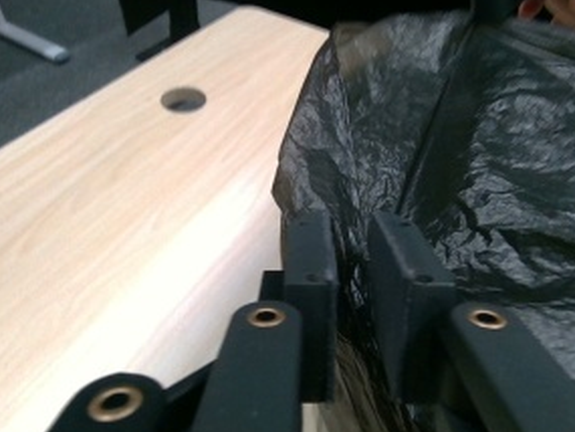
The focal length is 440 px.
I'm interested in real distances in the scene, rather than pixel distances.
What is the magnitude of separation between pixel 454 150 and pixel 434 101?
0.03 meters

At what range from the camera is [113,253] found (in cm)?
35.2

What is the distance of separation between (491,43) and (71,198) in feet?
1.13

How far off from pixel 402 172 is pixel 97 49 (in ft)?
6.25

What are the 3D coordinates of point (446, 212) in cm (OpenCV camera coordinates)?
(6.4, -0.1, 17.3)

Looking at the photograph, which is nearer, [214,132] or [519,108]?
[519,108]

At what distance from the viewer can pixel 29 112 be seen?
1.50 metres

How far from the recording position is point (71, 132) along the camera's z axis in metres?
0.45

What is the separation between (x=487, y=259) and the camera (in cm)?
16.2

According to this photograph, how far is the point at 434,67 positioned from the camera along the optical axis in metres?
0.21

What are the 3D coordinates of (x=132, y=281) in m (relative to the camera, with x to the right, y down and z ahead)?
(-0.116, 0.049, 0.335)

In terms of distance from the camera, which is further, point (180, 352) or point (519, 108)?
point (180, 352)

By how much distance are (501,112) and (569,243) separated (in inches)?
2.71

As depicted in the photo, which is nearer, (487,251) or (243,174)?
(487,251)

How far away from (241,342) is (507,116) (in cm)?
17.7

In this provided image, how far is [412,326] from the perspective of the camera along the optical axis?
0.08 m

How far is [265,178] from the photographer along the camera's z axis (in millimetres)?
418

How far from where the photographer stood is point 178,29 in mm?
1668

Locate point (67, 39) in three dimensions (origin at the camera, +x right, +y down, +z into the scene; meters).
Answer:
(-0.892, -0.719, 1.825)

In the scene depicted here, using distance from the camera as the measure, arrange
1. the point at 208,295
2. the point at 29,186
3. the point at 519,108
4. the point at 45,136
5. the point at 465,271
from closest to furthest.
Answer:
the point at 465,271, the point at 519,108, the point at 208,295, the point at 29,186, the point at 45,136

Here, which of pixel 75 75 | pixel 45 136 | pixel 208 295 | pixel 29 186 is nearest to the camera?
pixel 208 295

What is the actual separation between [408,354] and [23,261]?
34.4 cm

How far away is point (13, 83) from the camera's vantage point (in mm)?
1602
